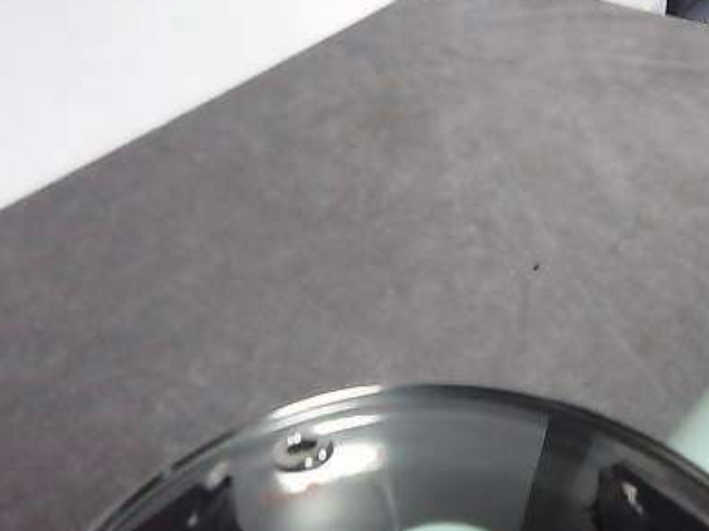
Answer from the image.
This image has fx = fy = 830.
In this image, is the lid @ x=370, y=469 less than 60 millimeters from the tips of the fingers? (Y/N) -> N.
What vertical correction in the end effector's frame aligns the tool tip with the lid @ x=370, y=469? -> 36 millimeters down.
